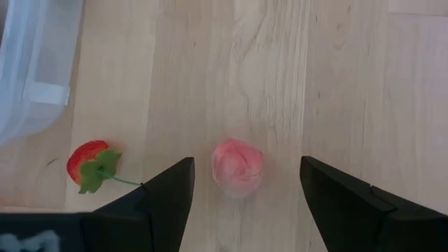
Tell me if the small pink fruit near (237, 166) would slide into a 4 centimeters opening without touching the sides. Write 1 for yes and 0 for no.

1

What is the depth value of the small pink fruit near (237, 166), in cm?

About 11.3 centimeters

